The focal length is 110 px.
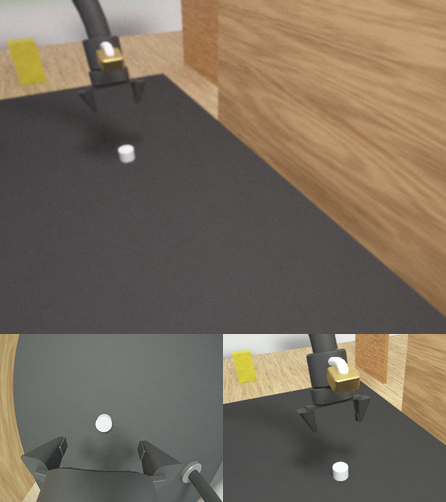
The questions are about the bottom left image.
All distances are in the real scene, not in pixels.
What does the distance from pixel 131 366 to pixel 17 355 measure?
326mm

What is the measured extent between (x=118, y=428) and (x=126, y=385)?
98 millimetres

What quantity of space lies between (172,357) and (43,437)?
39.2 cm

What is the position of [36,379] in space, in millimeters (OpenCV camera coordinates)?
(-189, -100, 215)

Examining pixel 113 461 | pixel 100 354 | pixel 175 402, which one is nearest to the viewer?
pixel 100 354

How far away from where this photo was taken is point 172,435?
253mm

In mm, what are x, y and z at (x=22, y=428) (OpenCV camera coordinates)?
(-268, 27, 245)

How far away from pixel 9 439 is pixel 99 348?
59.2 centimetres

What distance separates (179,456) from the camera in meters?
0.270

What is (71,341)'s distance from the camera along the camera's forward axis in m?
0.197

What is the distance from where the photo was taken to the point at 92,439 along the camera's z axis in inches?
9.95

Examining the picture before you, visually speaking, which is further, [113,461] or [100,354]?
[113,461]

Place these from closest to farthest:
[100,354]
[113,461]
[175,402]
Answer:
[100,354] → [175,402] → [113,461]

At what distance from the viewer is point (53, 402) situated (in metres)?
0.230

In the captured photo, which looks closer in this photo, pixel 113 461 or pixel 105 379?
pixel 105 379

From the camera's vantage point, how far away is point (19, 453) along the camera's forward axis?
0.436m

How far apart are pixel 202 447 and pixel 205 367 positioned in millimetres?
258

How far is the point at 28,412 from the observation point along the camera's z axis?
9.26 inches

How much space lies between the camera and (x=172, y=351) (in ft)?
0.662

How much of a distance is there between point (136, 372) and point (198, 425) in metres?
0.237

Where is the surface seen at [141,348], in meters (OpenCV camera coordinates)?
(0.067, -0.155, 0.204)

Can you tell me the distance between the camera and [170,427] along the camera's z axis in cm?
24.7

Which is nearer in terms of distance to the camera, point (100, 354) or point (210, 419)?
point (100, 354)
